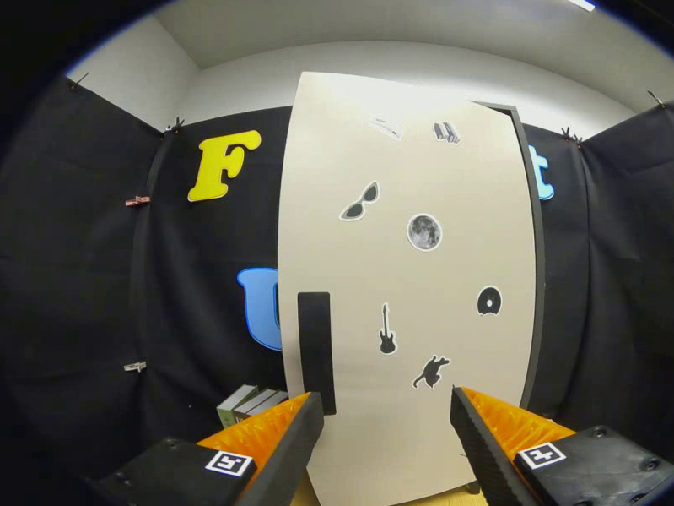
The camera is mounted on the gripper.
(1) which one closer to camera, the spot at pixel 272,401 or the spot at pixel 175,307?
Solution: The spot at pixel 272,401
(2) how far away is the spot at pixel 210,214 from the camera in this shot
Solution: Approximately 93.5 centimeters
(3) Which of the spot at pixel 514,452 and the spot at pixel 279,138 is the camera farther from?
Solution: The spot at pixel 279,138
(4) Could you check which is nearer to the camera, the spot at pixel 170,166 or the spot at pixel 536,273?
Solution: The spot at pixel 536,273
